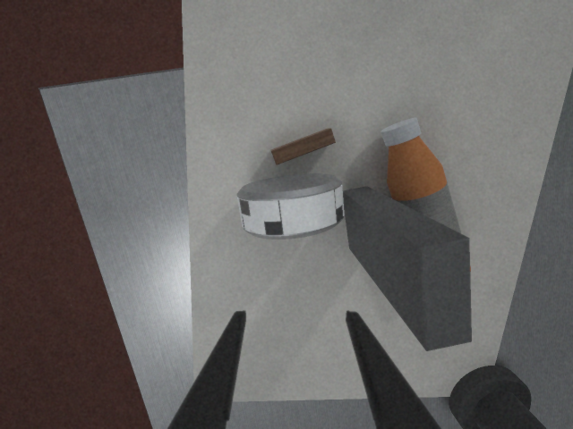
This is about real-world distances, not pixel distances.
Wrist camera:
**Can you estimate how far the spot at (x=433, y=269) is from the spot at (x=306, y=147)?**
15 centimetres

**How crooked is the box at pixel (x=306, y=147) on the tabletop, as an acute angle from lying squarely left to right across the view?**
20 deg

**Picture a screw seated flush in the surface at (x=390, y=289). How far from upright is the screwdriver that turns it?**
90 deg

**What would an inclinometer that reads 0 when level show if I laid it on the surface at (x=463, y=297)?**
0 deg

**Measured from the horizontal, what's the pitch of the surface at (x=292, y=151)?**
0 deg

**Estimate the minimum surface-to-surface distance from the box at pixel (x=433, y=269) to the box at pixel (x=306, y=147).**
5 centimetres

